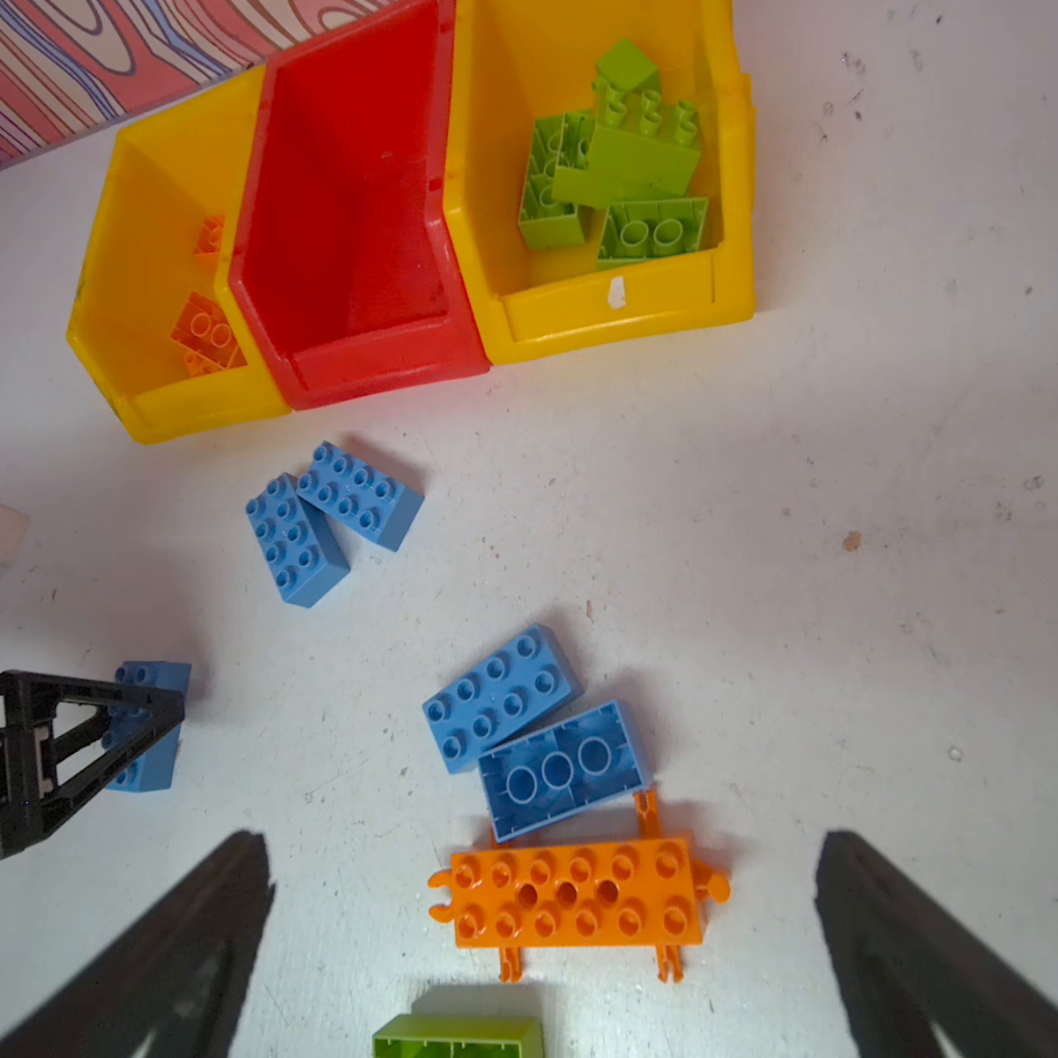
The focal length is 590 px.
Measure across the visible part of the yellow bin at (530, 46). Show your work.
Real span: about 12.8 cm
Edges: (445, 182), (752, 182)
Apparent span = 752 - 445 = 307 px
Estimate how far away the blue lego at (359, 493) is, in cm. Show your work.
Real span: about 3.2 cm
Edges: (342, 524), (374, 467)
Apparent span = sqrt((374 - 342)^2 + (524 - 467)^2) = 65 px
Distance from the camera = focal length * real span / apparent span = 590 * 3.2 / 65 = 29.0 cm
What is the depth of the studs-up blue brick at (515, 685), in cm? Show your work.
Real span: about 6.7 cm
Edges: (435, 739), (564, 654)
Apparent span = sqrt((564 - 435)^2 + (739 - 654)^2) = 154 px
Distance from the camera = focal length * real span / apparent span = 590 * 6.7 / 154 = 25.7 cm
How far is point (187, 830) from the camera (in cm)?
31.2
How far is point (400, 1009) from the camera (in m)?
0.252
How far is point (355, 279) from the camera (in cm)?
37.5
